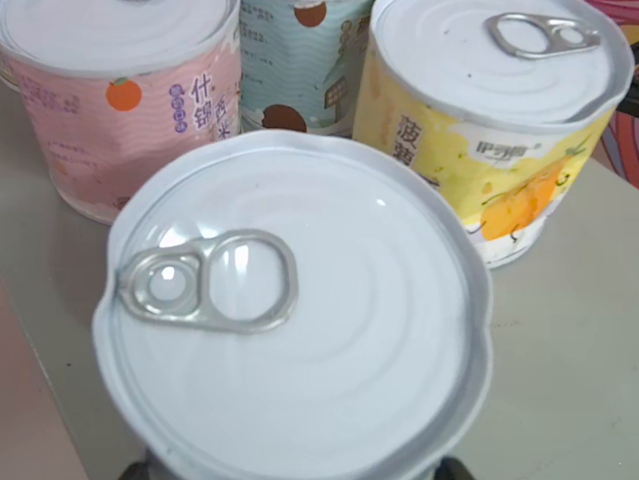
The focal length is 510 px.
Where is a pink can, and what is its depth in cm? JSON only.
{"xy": [108, 73], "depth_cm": 13.4}
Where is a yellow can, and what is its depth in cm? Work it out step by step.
Location: (494, 96)
Edge pixels: (371, 27), (583, 164)
Size in the image = √((583 − 371)² + (164 − 27)²) = 252 px
Real size ≈ 7.2 cm
Depth = focal length × real size / size in the image = 510 × 7.2 / 252 = 14.6 cm
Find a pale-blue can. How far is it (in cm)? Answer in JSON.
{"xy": [293, 338], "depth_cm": 9.2}
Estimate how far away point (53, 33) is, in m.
0.14
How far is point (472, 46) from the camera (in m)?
0.15
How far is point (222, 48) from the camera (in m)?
0.15
